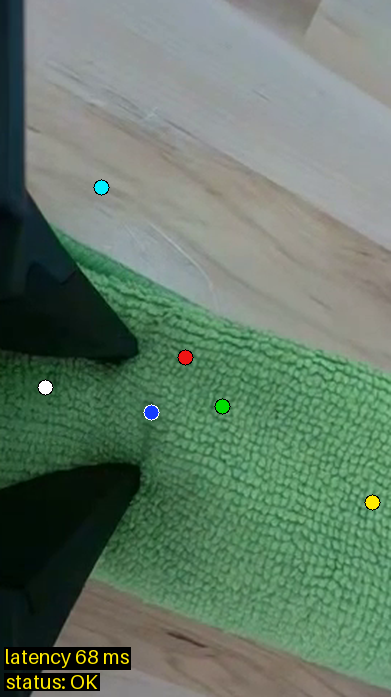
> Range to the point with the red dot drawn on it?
It's 9.9 centimetres away.
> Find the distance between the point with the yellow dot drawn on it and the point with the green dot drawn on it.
Just about 3.9 centimetres.
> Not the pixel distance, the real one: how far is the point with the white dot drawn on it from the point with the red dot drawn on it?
3.0 centimetres
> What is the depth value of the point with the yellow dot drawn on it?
It's 10.0 centimetres away.
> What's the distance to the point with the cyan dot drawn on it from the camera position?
Depth: 10.9 centimetres.
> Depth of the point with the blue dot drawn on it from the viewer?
9.8 centimetres from the camera.
